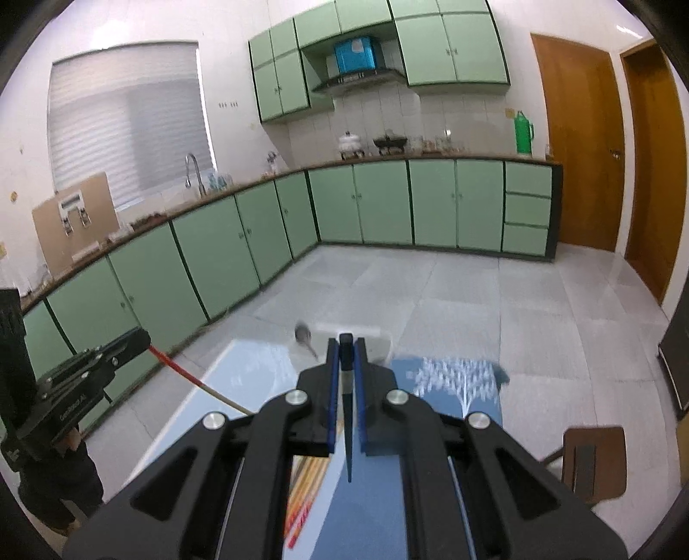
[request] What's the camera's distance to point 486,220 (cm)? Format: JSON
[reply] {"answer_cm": 175.7}
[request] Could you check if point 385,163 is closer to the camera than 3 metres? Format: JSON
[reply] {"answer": true}
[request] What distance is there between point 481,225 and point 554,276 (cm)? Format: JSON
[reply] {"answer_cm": 70.1}
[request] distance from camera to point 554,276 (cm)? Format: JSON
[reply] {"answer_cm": 147.9}
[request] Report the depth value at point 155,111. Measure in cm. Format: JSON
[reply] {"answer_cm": 134.6}
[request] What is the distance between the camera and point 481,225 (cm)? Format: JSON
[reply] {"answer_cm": 179.6}
